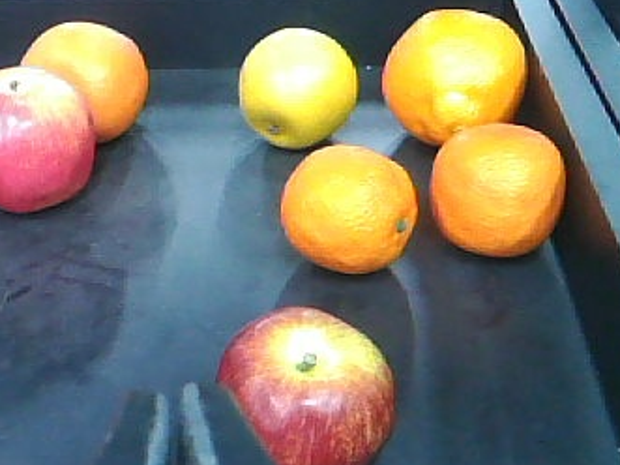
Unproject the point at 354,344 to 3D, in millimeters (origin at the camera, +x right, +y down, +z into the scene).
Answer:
(18, 45, 381)

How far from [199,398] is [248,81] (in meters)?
0.551

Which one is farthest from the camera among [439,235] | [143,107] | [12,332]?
[143,107]

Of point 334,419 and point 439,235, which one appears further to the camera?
point 439,235

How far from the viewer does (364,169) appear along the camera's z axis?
0.516m

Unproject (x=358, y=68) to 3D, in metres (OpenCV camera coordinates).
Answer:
(0.040, -0.138, 0.793)

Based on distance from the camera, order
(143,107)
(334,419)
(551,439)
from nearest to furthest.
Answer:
(334,419) < (551,439) < (143,107)

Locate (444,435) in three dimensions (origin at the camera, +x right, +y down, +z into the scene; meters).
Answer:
(0.061, 0.094, 0.444)

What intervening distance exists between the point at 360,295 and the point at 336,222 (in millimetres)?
49

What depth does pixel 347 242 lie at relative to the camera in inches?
20.13

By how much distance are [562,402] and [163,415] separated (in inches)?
15.08

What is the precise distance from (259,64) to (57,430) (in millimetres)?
305

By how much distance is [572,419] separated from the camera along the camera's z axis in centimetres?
45.5

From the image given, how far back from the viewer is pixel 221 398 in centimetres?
11.2

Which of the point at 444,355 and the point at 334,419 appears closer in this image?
the point at 334,419

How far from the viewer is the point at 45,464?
42.3cm

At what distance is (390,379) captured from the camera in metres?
0.383

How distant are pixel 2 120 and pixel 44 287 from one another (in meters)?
0.110

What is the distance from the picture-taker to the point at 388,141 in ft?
2.237

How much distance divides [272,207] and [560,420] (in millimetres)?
235

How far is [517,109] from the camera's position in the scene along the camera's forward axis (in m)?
0.659

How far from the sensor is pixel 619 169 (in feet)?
1.685

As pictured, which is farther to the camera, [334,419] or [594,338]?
[594,338]
